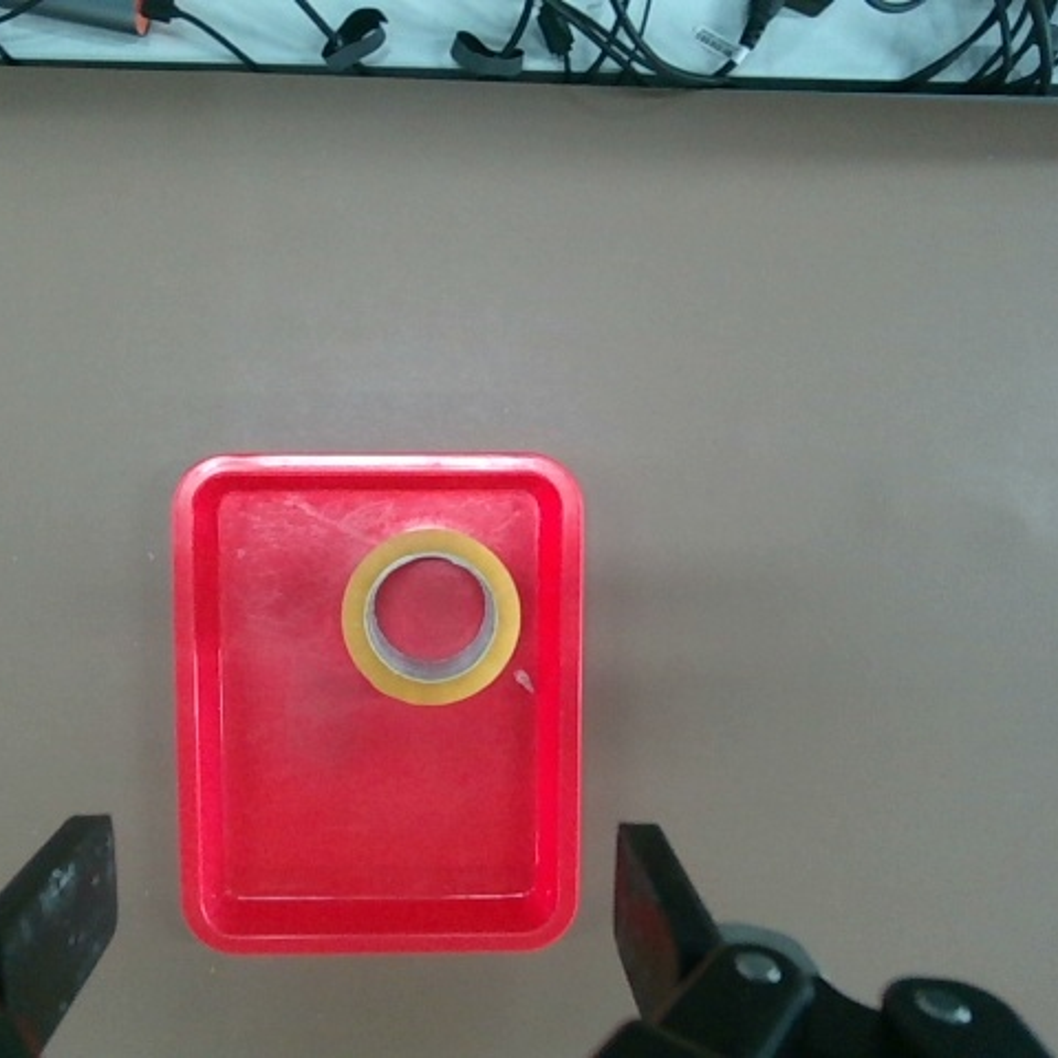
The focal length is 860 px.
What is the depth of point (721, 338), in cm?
57.9
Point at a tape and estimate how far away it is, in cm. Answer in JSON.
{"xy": [419, 682], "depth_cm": 53.7}
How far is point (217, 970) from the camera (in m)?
0.600
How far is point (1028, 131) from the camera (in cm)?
57.4
